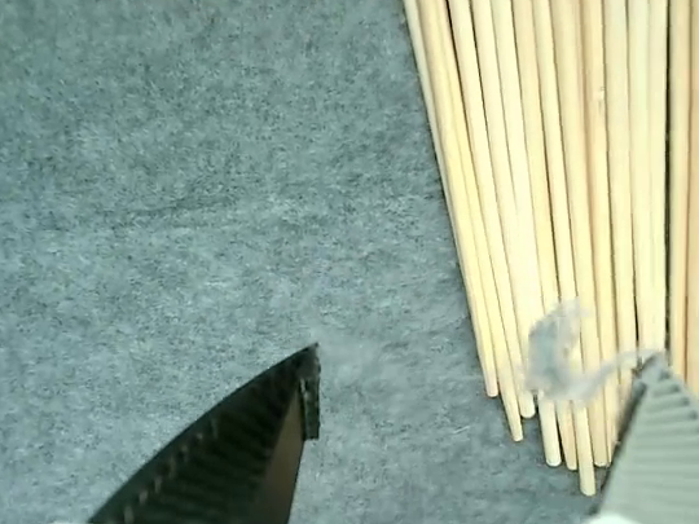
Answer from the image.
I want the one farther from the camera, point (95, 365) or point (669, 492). Point (95, 365) is farther.
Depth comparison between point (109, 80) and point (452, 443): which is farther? Point (452, 443), it's more distant.
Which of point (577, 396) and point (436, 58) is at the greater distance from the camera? Probably point (577, 396).
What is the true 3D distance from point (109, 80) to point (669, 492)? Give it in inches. They're about 7.4 inches apart.
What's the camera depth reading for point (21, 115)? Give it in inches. 7.8 inches.
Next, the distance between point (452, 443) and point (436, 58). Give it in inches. That's roughly 5.6 inches.
